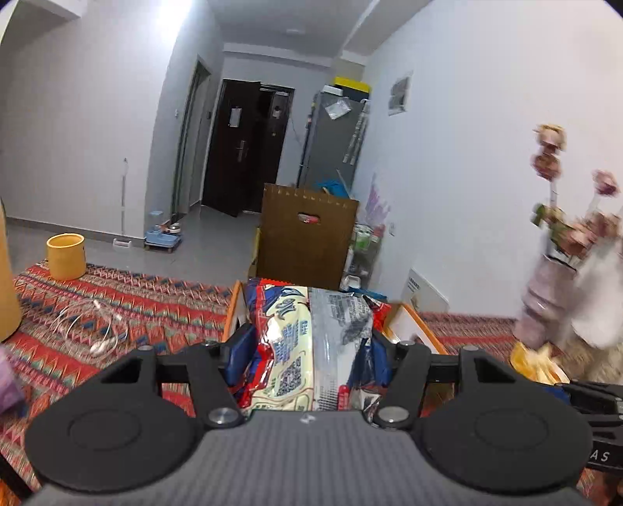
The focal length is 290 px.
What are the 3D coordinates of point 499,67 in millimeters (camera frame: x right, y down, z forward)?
(866, -872, 892)

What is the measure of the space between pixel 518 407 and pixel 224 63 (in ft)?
16.644

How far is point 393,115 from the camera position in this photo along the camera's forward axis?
6.971 ft

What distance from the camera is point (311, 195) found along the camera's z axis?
1207 mm

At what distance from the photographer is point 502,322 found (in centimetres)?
71.8

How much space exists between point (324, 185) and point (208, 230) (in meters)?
1.550

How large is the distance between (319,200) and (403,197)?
0.890 m

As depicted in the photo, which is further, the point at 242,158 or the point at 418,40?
the point at 242,158

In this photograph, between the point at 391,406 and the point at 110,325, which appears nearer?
the point at 391,406

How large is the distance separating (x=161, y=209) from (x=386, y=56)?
9.544 ft

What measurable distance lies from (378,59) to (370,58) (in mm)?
385

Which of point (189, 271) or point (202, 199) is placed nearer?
point (189, 271)

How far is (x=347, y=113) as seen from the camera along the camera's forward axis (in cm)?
276.2

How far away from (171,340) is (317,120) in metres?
2.854

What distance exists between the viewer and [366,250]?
2.034 metres

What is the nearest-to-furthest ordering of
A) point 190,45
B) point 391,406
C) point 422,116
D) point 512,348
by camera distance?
point 391,406, point 512,348, point 422,116, point 190,45

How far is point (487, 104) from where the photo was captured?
101.9 cm

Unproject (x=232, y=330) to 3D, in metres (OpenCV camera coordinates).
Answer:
(-0.106, 0.097, 0.382)

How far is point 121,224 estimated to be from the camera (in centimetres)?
239.4

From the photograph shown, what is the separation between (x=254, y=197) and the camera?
4.526 m

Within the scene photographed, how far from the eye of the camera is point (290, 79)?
13.147 ft

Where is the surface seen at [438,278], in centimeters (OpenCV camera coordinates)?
(64.4, 9.3, 135.3)

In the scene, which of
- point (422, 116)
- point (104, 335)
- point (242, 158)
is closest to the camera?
point (104, 335)
